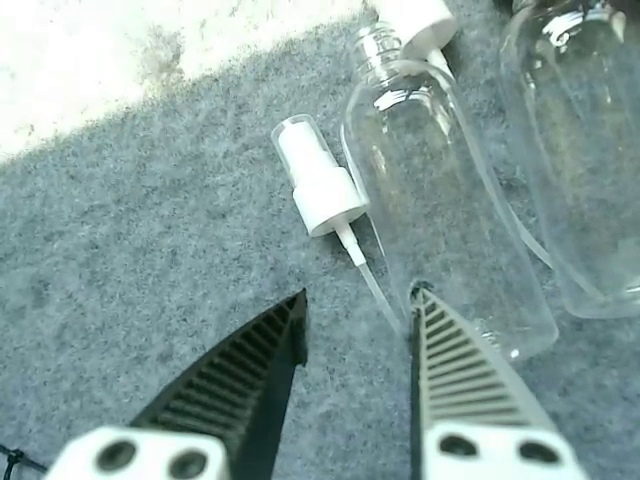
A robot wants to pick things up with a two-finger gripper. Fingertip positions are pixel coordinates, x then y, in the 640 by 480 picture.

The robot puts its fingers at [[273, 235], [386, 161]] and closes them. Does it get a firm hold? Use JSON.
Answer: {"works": true}

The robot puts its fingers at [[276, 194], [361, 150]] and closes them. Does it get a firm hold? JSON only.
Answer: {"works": true}

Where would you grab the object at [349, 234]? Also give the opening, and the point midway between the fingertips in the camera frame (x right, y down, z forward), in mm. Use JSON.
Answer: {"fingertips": [[276, 217], [384, 166]], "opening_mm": 45, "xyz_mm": [3, -18, 169]}

